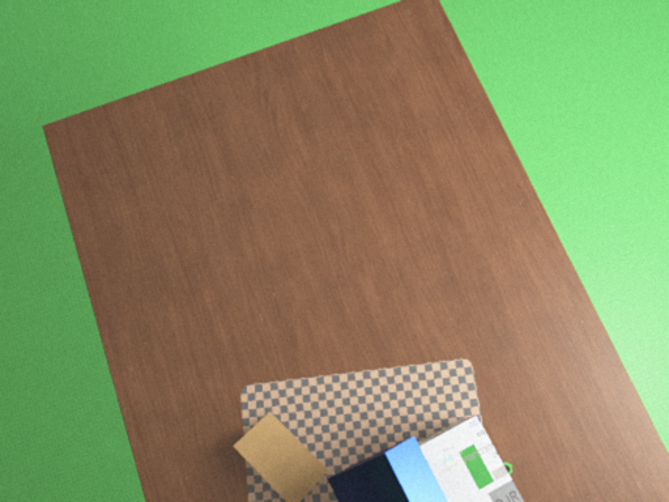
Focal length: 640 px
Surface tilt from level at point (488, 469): 0 deg
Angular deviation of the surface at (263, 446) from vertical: 64 deg
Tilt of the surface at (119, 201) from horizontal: 0 deg
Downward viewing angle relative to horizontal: 74 deg
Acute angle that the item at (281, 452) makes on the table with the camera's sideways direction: 44 deg
